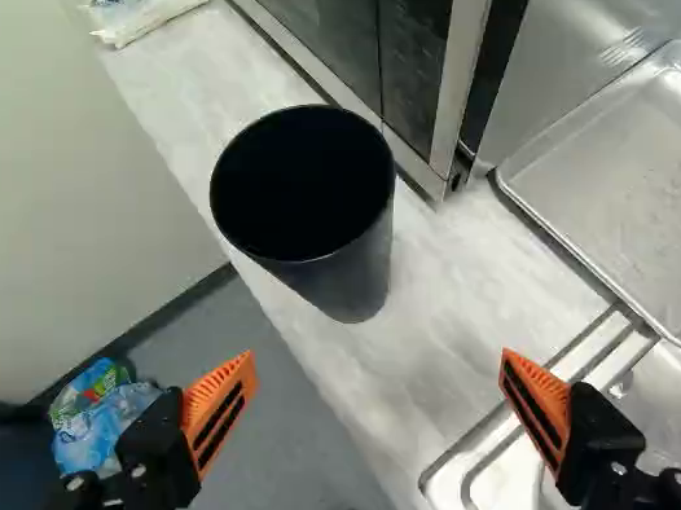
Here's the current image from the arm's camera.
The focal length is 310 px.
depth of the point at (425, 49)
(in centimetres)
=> Roughly 19.5 cm
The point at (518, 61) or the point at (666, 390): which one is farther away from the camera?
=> The point at (666, 390)
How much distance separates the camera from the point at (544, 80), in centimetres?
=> Roughly 21.8 cm
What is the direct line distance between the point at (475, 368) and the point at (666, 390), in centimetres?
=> Roughly 15.8 cm
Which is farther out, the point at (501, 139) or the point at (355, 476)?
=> The point at (355, 476)
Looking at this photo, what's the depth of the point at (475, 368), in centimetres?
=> Roughly 25.5 cm
